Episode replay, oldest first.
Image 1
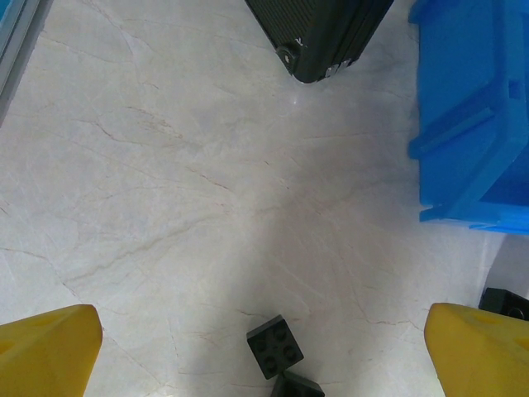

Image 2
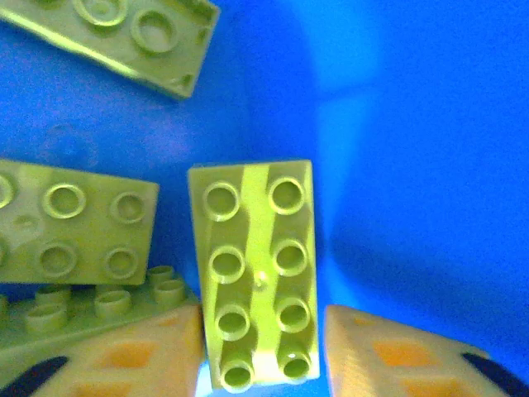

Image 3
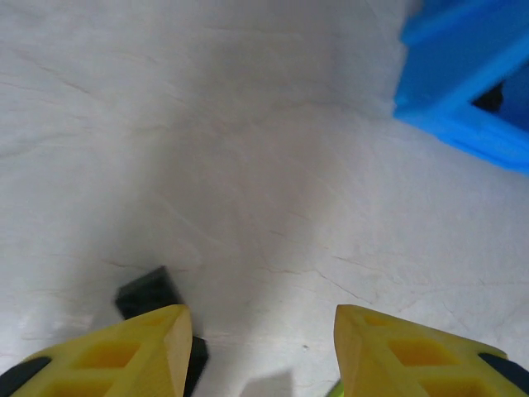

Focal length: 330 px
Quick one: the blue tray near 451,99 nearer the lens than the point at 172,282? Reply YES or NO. YES.
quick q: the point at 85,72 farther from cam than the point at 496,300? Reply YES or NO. NO.
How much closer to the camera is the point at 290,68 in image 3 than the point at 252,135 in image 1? 6.9 cm.
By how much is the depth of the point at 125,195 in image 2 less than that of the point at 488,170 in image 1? 9.8 cm.
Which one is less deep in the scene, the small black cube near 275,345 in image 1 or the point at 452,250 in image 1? The small black cube near 275,345 in image 1.
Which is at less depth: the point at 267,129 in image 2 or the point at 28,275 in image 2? The point at 28,275 in image 2.
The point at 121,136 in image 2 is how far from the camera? 10.9 cm.
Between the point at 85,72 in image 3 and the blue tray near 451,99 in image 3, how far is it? 19.9 cm.
